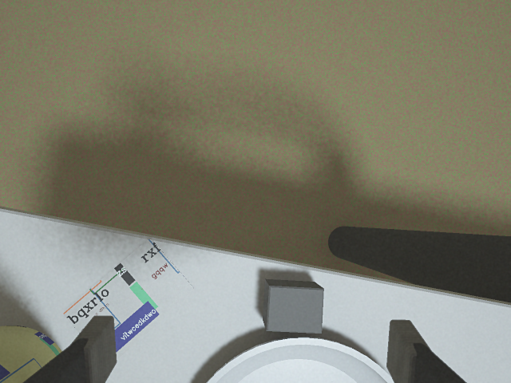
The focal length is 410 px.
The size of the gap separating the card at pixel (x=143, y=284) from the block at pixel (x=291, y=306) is 2 inches.
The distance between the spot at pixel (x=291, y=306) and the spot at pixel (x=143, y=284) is 5 inches.
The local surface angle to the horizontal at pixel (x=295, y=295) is 0°.
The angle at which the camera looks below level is 85°.
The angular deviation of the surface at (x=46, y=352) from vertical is 5°.
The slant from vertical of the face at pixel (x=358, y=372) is 56°.
